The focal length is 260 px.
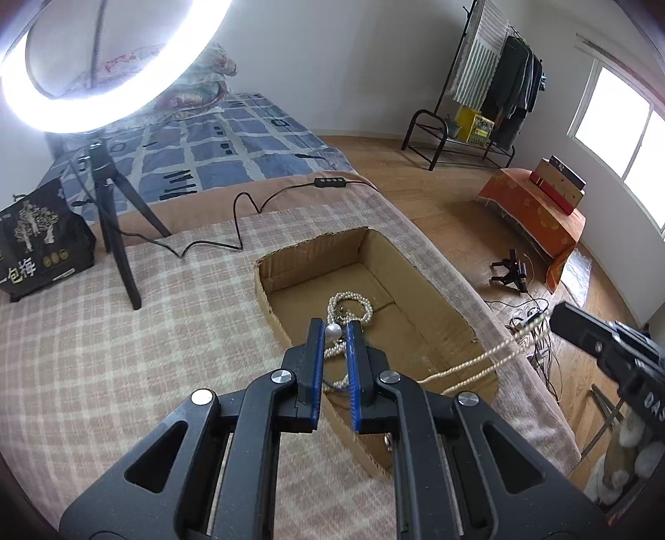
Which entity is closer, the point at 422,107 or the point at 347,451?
the point at 347,451

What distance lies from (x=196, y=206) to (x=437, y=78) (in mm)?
2167

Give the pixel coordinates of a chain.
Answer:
[333,353]

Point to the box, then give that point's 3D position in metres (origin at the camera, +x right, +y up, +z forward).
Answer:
[409, 294], at (0.095, -0.040, 0.311)

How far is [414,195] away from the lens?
4.205ft

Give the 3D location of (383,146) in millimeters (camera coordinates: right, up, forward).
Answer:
(366, 853, 1723)

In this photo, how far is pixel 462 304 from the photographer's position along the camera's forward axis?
0.350m

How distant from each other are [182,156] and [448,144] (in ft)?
7.375

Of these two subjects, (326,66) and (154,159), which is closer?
(154,159)

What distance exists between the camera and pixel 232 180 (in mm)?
485

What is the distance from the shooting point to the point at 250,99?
101.7 centimetres

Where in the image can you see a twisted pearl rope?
(482, 374)

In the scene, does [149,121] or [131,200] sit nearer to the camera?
[131,200]

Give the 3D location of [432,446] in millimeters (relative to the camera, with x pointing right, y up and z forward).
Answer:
(25, -46, 48)

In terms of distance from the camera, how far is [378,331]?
0.296 metres

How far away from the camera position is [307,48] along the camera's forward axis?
3.583ft

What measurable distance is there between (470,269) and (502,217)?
0.725 m

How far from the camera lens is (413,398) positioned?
0.221ft

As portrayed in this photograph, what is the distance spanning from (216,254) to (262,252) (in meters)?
0.066

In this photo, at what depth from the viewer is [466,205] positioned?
54.19 inches
